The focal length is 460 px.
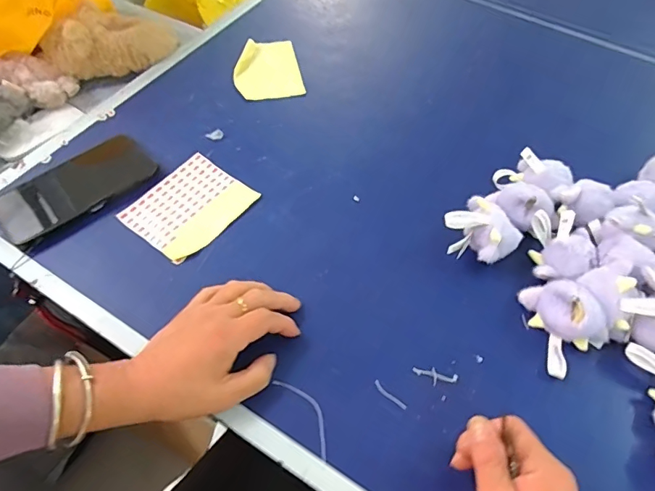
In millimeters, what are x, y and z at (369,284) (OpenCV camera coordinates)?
(42, 39, 461)

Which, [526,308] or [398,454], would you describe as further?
[526,308]

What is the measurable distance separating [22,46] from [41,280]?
0.369m

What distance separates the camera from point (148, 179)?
20.29 inches

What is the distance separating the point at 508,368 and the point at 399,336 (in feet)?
0.333

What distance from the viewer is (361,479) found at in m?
0.367

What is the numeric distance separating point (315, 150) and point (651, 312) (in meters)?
0.379

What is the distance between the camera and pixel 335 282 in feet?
1.518

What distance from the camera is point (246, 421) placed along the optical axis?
38.2 centimetres

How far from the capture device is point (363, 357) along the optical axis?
42.1 centimetres

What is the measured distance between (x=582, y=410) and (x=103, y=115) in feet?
2.015

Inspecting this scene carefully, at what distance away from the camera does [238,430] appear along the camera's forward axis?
0.378m

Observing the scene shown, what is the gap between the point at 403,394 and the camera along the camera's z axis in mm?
405

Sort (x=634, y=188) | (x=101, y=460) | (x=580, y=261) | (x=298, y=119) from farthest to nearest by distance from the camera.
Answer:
(x=101, y=460), (x=298, y=119), (x=634, y=188), (x=580, y=261)

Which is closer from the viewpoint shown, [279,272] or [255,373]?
[255,373]

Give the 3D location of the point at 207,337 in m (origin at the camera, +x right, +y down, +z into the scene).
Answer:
(-0.097, 0.074, 0.373)

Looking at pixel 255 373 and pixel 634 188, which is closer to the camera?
pixel 255 373

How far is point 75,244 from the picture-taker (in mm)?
474

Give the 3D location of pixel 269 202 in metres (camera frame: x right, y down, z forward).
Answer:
(-0.064, -0.048, 0.515)

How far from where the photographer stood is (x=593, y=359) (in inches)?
16.60

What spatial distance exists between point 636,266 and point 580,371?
0.111m

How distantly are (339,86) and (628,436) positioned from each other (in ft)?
1.687

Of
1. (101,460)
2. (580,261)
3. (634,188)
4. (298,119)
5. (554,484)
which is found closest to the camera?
(554,484)
